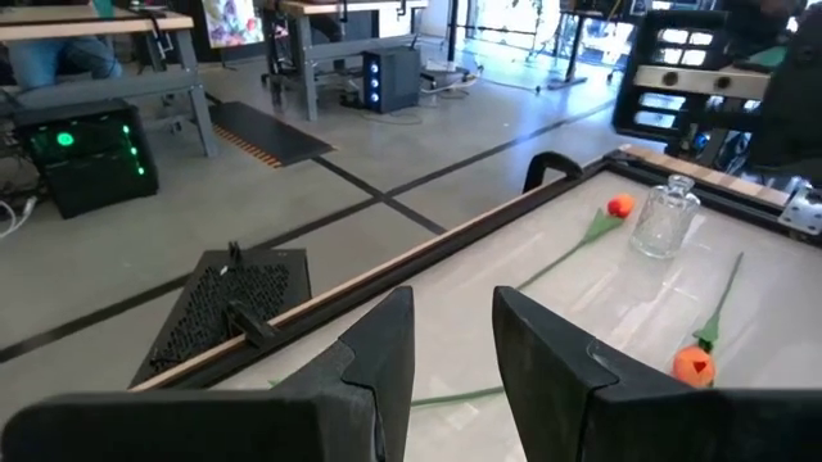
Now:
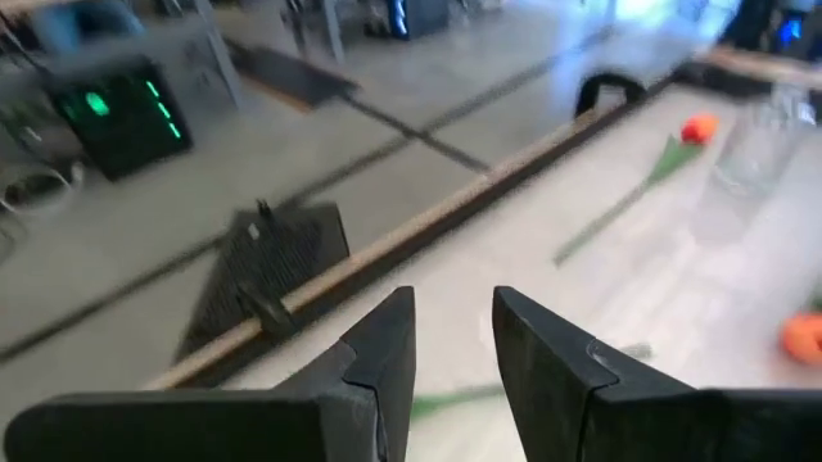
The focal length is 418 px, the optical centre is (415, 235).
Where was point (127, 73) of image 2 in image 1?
[102, 114]
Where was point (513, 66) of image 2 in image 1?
[474, 143]
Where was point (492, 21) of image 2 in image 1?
[458, 103]
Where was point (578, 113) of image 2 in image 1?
[526, 189]
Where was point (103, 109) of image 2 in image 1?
[71, 145]
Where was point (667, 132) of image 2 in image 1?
[596, 207]
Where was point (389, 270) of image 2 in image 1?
[364, 301]
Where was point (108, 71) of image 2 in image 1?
[82, 109]
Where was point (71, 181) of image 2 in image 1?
[21, 213]
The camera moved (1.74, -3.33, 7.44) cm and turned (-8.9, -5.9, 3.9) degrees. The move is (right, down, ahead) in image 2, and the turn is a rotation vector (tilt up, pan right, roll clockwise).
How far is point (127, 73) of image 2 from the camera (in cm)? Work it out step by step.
In image 1: (102, 114)
Lens distortion: small
With the camera's turn undone = (102, 114) rotated by (8.9, 5.9, -3.9) degrees = (141, 72)
Parallax in x = 141 - 127 = 14 px
Pixels from centre = 141 - 415 = -274 px
Depth = (focal length · move right - pixels from centre · move ahead) / parallax = (418 · 1.74 - (-274) · 7.44) / 14 = (727.32 - (-2038.56)) / 14 = 2765.88 / 14 = 197.6 cm
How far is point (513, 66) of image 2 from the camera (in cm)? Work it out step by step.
In image 1: (474, 143)
Lens distortion: small
With the camera's turn undone = (474, 143) rotated by (8.9, 5.9, -3.9) degrees = (514, 64)
Parallax in y = 64 - 66 = -2 px, too small to triangulate
Depth ≈ 286.1 cm
